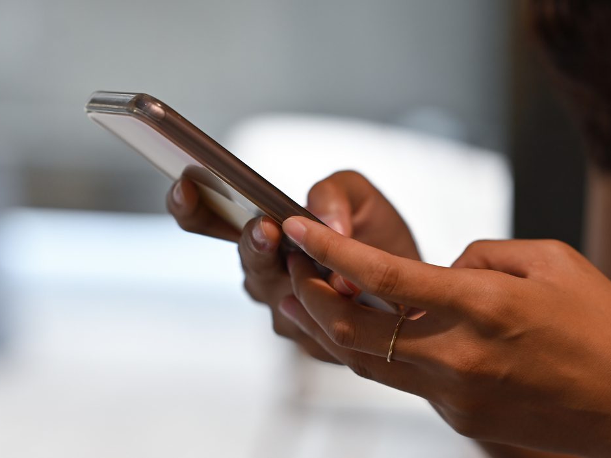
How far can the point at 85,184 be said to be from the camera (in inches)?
88.6

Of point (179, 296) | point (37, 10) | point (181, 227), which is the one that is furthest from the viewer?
point (179, 296)

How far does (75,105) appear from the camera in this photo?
2138mm

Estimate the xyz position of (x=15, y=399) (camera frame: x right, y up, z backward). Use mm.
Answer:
(-789, -463, -1924)

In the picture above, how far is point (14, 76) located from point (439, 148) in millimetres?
1279

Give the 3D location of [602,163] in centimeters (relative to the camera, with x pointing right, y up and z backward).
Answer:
(37, 8, -87)

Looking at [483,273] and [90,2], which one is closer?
[483,273]

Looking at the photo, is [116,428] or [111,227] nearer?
[116,428]

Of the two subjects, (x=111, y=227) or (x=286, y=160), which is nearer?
(x=286, y=160)

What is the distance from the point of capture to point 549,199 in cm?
139

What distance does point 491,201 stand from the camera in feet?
5.27

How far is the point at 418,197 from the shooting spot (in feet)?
5.44

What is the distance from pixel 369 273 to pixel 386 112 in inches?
62.9

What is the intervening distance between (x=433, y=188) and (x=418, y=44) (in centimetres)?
42

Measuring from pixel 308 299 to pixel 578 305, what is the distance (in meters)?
0.16

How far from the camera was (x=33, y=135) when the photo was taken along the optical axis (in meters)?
2.20

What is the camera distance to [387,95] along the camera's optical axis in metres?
1.90

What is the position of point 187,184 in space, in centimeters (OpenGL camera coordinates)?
(-8, 3, -49)

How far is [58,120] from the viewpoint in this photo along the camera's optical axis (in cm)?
218

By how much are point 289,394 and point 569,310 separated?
1.46 m

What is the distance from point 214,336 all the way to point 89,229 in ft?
1.81

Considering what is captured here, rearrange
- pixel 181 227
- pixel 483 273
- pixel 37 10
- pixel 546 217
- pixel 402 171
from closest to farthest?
pixel 483 273 < pixel 181 227 < pixel 546 217 < pixel 402 171 < pixel 37 10

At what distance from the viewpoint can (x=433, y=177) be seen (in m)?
1.69
